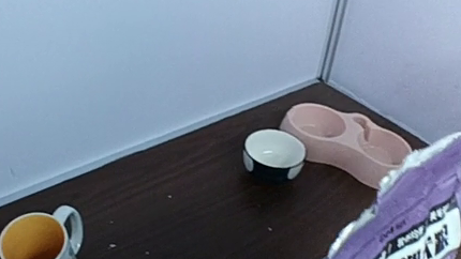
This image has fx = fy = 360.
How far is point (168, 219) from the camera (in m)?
0.570
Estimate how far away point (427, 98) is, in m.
0.834
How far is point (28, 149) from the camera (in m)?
0.573
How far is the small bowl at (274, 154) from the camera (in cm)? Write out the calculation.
True span ≈ 11.5 cm
Edge pixels: (243, 156), (305, 156)
Span in the image = 305 - 243 = 62 px
Distance from the camera = focal length · true span / span in the image = 360 · 11.5 / 62 = 66.8 cm
